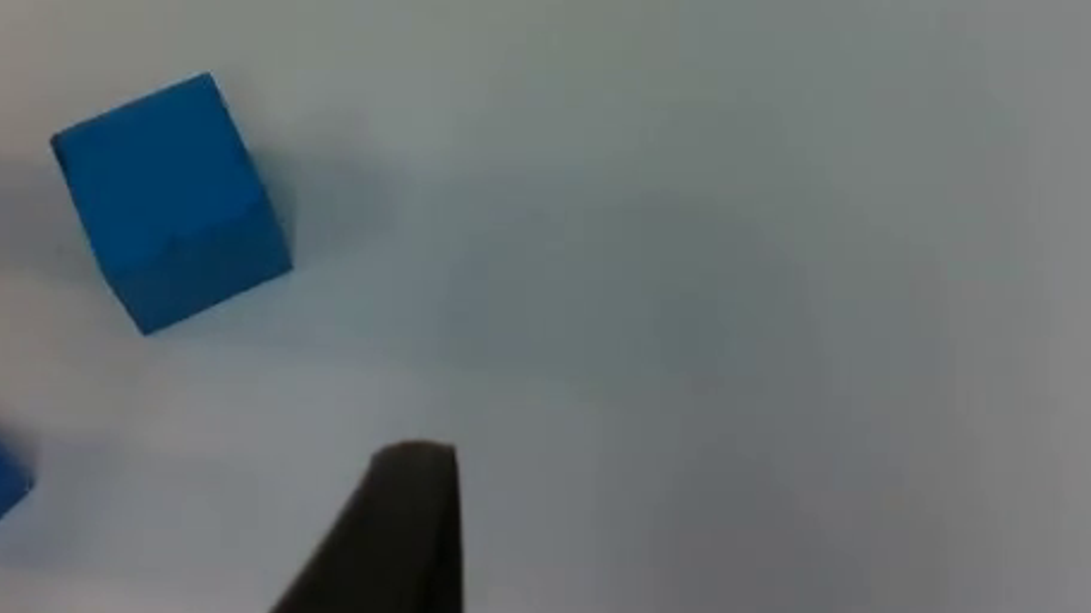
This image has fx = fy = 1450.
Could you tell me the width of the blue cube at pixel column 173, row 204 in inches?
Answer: 1.9 inches
